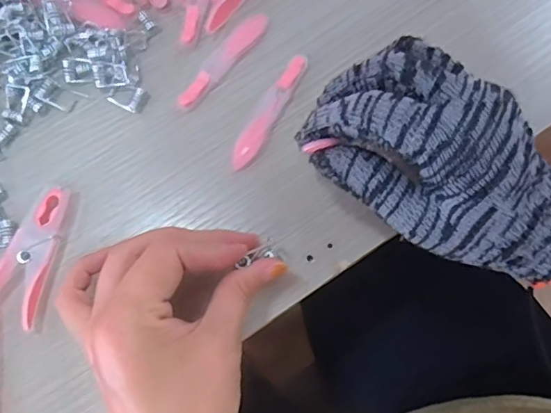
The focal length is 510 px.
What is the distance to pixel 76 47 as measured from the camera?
308 mm

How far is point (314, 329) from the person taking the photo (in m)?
0.51

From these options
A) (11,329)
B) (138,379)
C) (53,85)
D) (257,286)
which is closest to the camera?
(138,379)

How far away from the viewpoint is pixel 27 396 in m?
0.27

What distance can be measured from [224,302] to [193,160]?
98 mm

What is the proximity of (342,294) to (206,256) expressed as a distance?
29.5 centimetres

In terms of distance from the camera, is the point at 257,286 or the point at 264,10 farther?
the point at 264,10

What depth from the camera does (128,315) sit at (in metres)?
0.21

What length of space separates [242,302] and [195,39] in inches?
6.58

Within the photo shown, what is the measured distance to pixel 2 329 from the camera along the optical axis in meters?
0.28

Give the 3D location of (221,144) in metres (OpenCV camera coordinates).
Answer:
(-0.032, -0.037, 0.301)

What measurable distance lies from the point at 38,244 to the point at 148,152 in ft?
0.26

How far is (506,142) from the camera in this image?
21.6cm

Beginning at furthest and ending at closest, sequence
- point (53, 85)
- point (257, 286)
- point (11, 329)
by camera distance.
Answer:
point (53, 85) → point (11, 329) → point (257, 286)

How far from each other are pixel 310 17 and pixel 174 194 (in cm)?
14.1

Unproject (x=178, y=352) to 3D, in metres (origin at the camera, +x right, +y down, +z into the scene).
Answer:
(-0.042, 0.063, 0.217)

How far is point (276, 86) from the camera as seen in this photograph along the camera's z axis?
29.9cm

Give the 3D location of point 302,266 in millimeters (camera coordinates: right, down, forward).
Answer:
(15, 34, 283)

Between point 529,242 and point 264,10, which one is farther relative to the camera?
point 264,10

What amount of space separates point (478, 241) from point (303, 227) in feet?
0.32

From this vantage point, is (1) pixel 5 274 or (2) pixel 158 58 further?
(2) pixel 158 58

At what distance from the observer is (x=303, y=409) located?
0.50 m

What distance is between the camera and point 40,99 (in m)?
0.30
